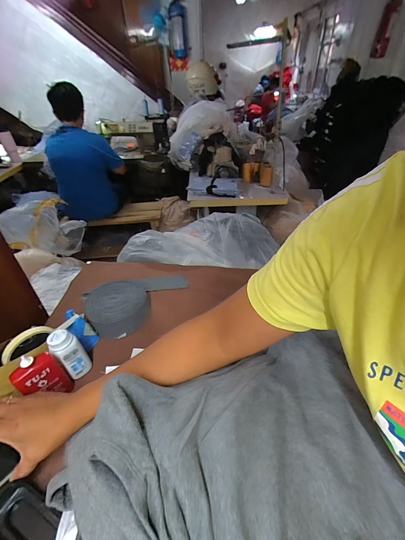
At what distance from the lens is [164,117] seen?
6.613ft

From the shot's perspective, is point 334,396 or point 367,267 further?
point 334,396

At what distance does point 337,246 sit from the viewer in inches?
8.76

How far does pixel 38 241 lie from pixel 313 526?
1556 millimetres

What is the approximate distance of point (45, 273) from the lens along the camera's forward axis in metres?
1.027

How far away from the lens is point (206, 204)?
4.503ft

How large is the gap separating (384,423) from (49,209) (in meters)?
1.483

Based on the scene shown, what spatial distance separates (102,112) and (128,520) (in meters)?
2.521

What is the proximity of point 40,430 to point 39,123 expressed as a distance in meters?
2.744

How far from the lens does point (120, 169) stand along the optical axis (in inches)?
68.78

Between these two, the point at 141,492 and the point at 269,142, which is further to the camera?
the point at 269,142

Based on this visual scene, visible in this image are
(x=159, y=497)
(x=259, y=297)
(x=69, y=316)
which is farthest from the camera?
(x=69, y=316)

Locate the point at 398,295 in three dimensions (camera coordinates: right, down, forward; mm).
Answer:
(151, 20, 195)

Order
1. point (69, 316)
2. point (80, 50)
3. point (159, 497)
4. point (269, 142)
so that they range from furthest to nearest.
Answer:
1. point (80, 50)
2. point (269, 142)
3. point (69, 316)
4. point (159, 497)

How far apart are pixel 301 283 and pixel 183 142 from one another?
1.664 meters

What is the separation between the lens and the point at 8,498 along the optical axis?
12.89 inches

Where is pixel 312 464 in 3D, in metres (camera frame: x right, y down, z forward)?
(0.117, 0.207, 0.269)

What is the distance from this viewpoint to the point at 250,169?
1.521 meters

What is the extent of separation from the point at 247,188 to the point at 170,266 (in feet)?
3.060

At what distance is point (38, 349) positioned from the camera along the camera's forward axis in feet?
1.418

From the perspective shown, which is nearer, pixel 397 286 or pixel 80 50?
pixel 397 286

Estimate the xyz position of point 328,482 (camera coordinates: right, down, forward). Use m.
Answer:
(0.129, 0.217, 0.258)

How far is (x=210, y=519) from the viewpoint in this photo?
21.1cm
